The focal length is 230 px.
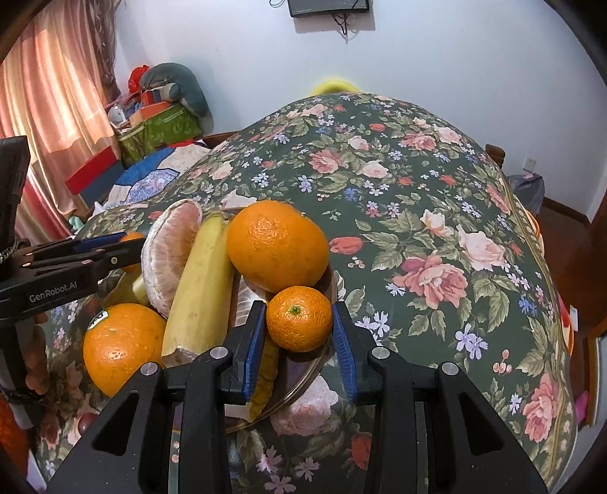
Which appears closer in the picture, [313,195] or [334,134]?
[313,195]

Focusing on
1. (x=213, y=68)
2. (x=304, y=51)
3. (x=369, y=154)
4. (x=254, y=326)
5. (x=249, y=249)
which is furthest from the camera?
(x=213, y=68)

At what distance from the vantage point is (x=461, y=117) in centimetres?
88.3

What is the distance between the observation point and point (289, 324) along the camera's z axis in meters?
0.11

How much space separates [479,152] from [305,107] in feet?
1.15

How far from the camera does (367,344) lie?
0.267ft

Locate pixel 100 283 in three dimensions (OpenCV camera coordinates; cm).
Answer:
(-21.8, 3.5, 19.1)

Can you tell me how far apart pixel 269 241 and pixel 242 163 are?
0.28 m

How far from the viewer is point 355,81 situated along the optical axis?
3.213 ft

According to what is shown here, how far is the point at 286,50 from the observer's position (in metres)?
0.94

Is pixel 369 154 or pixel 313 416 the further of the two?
pixel 369 154

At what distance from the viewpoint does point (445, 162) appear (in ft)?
0.90

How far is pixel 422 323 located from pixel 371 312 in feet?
0.12

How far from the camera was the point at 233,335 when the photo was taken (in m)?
0.09

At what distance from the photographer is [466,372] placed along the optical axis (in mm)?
106

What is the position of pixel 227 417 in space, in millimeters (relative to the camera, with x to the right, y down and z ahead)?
(-38, 90, 101)

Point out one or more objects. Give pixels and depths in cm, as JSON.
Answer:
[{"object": "small mandarin", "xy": [299, 318], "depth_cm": 10.7}]

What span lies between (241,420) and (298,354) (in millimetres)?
49
